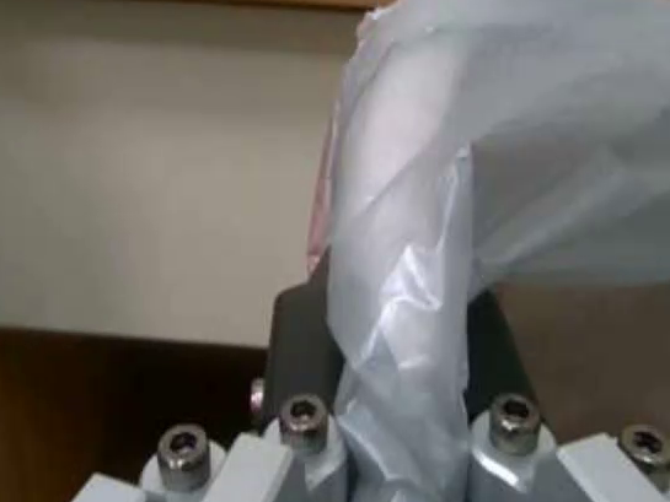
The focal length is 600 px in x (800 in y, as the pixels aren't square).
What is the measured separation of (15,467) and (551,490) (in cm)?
40.5

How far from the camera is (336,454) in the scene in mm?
97

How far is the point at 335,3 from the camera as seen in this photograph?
280 millimetres

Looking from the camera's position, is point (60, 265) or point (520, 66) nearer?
point (520, 66)

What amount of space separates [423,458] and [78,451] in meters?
0.471

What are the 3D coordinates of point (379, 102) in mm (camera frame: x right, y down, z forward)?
(9, -22, 118)

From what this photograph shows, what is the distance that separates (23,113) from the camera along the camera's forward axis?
31.3 centimetres

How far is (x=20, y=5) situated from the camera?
0.296m

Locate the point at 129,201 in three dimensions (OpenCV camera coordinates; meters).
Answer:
(-0.111, -0.020, 0.328)

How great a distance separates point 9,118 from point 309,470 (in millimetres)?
285

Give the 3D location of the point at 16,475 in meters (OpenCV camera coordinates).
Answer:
(-0.215, 0.114, 0.402)

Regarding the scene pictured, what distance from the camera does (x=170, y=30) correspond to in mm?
298

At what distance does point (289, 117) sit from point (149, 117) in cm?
7.3

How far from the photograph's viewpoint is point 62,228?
33.3 cm

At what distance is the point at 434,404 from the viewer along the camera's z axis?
0.324 feet

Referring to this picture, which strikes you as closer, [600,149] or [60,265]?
[600,149]

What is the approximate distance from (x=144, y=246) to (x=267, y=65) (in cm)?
10.4

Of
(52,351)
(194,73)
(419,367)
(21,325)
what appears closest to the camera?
(419,367)

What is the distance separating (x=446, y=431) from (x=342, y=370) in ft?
0.069

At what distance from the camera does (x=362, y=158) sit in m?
0.117

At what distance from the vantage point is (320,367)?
0.364ft

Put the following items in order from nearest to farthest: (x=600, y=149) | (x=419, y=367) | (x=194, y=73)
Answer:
1. (x=419, y=367)
2. (x=600, y=149)
3. (x=194, y=73)

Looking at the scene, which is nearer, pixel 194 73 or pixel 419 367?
pixel 419 367
